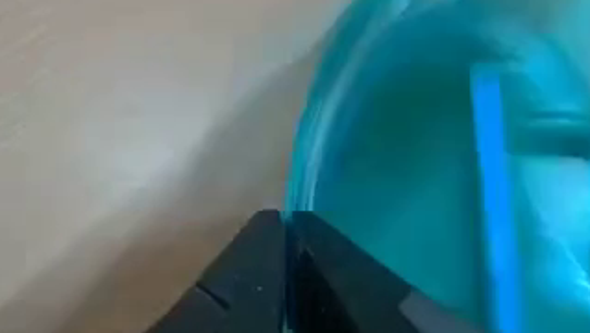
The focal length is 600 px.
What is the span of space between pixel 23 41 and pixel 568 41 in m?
0.17

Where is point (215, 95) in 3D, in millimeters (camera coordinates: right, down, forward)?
(-17, -15, 122)

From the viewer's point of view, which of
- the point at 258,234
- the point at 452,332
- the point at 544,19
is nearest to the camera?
the point at 452,332

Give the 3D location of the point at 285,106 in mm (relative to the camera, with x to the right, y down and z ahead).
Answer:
(-2, -13, 133)

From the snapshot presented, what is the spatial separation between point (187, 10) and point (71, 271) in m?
0.06

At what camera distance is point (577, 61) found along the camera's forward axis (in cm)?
20.3

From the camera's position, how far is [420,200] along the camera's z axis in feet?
0.49

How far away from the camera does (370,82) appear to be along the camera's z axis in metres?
0.15

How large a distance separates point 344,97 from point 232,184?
37mm

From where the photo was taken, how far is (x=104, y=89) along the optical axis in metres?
0.11

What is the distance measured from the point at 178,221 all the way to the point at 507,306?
0.09 m

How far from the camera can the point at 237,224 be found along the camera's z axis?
4.83 inches

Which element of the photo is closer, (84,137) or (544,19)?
(84,137)

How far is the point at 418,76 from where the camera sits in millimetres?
156

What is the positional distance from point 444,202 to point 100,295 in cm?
8.9

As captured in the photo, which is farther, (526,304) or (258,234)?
(526,304)

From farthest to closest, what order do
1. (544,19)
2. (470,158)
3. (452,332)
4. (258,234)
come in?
(544,19), (470,158), (258,234), (452,332)

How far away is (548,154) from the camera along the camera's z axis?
185mm

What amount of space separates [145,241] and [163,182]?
0.038ft

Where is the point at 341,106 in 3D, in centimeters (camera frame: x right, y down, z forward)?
(1.0, -1.4, 14.1)

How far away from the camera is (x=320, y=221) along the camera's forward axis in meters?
0.10

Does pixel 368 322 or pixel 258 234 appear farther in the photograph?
pixel 258 234

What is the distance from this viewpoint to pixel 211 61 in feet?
0.40
